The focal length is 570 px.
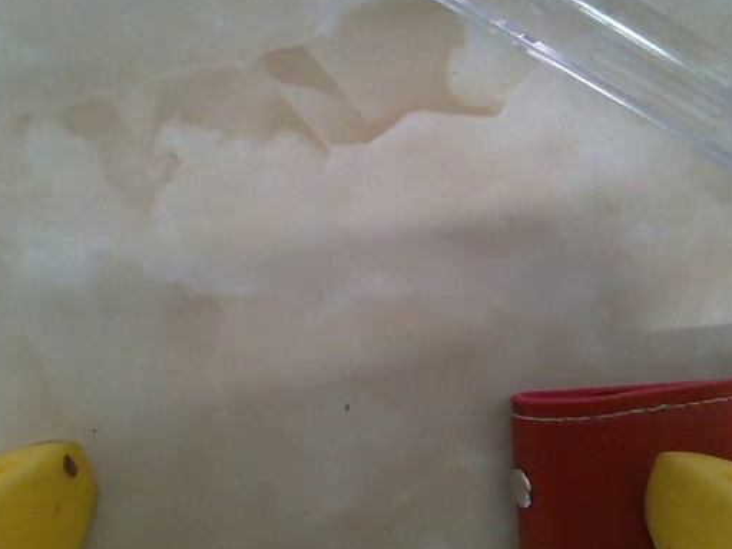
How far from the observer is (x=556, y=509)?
98 mm

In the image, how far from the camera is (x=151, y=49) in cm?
9.9

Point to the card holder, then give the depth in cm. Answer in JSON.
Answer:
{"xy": [602, 482], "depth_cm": 9.7}

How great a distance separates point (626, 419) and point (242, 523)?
0.228 feet

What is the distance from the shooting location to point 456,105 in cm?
10.9

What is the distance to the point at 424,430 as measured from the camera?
0.106 m

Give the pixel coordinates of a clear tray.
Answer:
(631, 23)

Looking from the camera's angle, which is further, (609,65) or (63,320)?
(609,65)

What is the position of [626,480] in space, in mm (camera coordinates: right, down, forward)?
(46, 36, 98)

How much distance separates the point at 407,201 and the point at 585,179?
0.038m

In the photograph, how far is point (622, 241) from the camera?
11.5cm

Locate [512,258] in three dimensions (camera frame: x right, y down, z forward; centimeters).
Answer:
(2.9, -0.3, 11.0)

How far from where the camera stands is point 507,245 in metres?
0.110

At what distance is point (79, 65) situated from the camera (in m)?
0.096

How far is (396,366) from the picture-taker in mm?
105

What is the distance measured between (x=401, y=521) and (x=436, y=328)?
3.6cm

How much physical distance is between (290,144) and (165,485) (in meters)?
0.064

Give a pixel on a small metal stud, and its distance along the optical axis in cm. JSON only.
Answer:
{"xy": [522, 486], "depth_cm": 10.1}

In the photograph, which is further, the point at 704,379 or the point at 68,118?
the point at 704,379
